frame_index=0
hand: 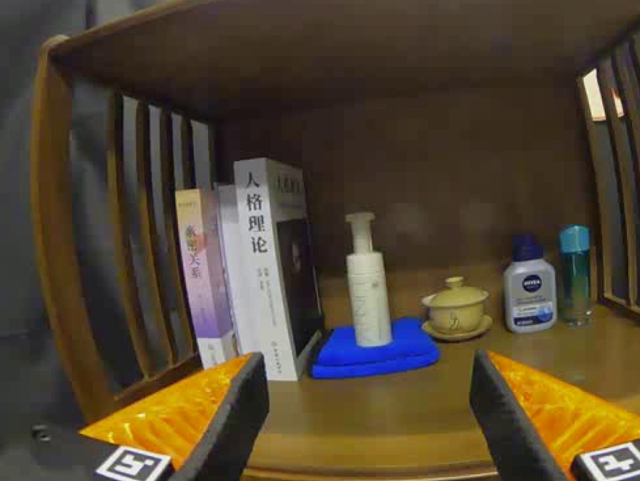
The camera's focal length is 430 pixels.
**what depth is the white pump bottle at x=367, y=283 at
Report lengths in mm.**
495

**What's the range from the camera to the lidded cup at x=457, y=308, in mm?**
491

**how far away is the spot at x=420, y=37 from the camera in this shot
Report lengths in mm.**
358

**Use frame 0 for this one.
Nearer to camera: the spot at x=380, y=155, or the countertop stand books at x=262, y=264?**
countertop stand books at x=262, y=264

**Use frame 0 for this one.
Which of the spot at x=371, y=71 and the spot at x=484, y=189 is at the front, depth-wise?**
spot at x=371, y=71

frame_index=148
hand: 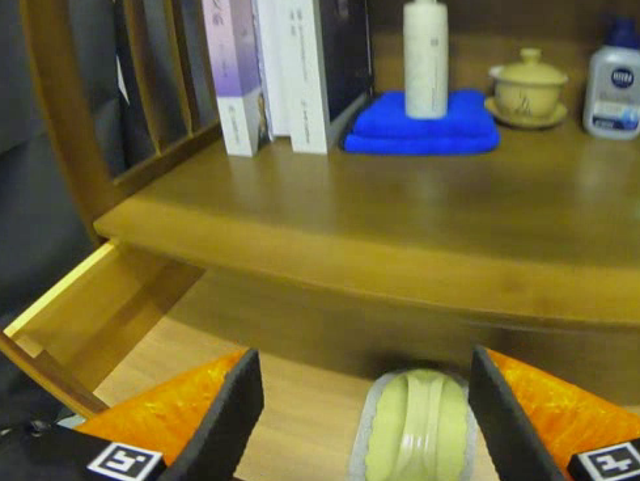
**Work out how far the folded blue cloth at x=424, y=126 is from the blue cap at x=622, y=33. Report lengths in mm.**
226

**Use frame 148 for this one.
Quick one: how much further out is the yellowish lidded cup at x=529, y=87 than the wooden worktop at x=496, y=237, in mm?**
100

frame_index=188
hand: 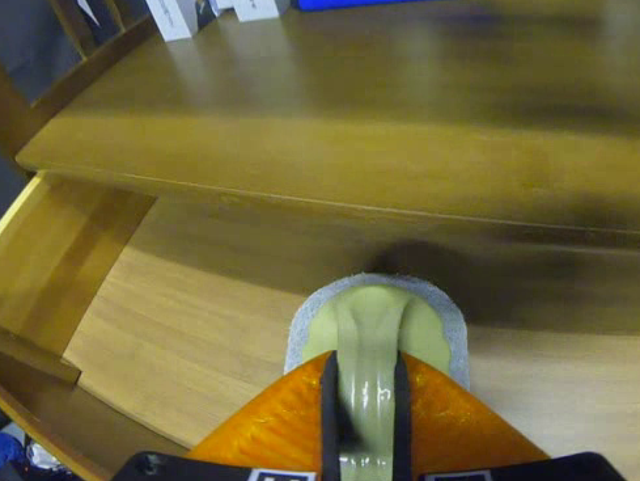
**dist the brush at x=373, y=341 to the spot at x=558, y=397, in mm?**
116

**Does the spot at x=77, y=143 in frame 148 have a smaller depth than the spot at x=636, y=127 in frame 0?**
yes

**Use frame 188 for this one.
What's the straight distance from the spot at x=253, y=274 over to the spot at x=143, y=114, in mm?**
133

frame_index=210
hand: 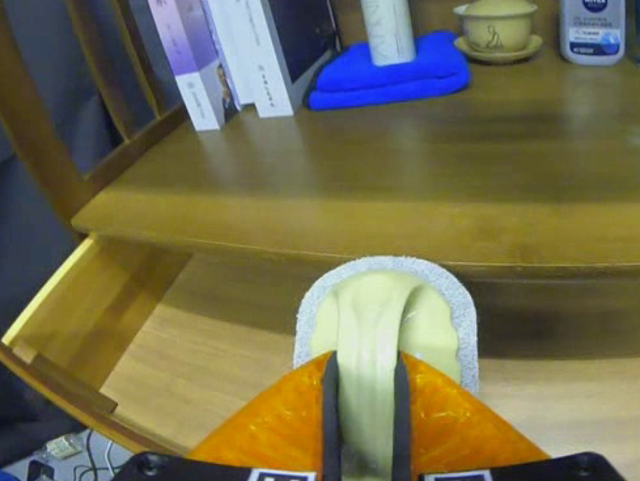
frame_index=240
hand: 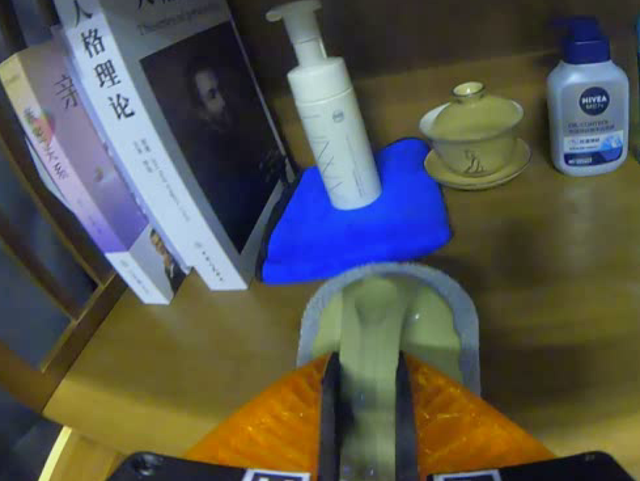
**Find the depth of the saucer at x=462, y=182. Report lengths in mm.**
312

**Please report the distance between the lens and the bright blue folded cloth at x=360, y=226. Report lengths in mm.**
299

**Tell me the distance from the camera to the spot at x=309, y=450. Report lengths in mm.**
93

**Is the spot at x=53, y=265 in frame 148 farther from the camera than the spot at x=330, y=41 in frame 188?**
yes

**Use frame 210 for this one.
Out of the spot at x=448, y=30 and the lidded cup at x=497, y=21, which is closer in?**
lidded cup at x=497, y=21

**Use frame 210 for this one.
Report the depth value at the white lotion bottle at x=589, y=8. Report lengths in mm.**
264

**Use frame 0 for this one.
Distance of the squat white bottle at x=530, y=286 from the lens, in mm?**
471

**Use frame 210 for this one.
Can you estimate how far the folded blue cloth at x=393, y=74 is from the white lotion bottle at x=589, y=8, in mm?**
196

